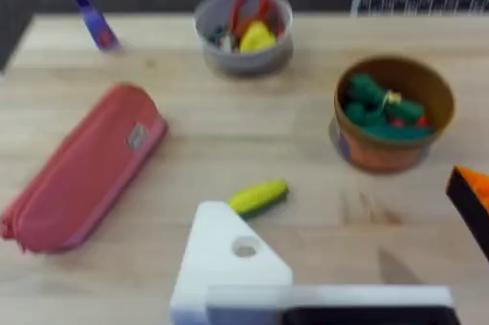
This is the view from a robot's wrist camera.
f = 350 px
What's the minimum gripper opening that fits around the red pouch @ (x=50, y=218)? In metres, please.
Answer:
approximately 0.093 m
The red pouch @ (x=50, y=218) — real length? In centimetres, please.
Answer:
approximately 23.3 cm
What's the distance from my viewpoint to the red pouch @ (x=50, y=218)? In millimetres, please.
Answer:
approximately 394 mm
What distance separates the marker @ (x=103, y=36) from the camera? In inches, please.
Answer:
approximately 23.8 in
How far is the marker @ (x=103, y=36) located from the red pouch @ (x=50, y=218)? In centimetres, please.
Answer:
approximately 35.5 cm
